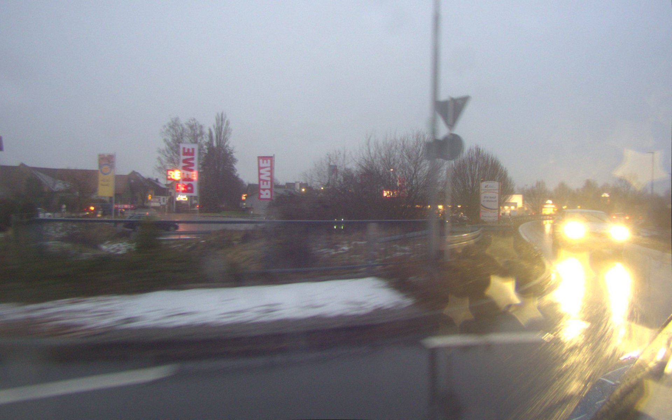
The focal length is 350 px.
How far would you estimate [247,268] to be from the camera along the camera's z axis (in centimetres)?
1414

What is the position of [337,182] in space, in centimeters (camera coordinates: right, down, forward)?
(37, -129, 1987)

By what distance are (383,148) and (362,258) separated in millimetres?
11672

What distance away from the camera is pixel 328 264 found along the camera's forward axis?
10.9m

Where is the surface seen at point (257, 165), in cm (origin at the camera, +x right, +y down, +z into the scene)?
(-687, -367, 3223)

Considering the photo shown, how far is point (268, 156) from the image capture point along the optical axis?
106 feet

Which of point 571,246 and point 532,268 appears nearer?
point 532,268

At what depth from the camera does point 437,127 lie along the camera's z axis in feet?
19.7

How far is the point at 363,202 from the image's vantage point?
21558mm

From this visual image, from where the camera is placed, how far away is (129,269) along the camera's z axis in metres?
5.73

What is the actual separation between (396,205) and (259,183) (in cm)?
1596

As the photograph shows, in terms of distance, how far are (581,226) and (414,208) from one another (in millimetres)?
7522

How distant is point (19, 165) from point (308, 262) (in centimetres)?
8277

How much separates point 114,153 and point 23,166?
167 ft

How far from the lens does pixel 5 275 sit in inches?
229

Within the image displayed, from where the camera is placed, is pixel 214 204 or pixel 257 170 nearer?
pixel 257 170

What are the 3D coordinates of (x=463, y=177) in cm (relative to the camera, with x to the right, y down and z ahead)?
(1235, -251, 3248)

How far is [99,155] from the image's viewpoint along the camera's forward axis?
3384 cm

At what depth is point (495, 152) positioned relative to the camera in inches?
1267

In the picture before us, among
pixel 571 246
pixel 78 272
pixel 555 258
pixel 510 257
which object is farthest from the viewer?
pixel 571 246

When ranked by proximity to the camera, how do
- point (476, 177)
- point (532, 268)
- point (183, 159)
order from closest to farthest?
point (532, 268) < point (183, 159) < point (476, 177)

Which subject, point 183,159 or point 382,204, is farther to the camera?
point 183,159

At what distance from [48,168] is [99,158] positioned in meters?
60.9
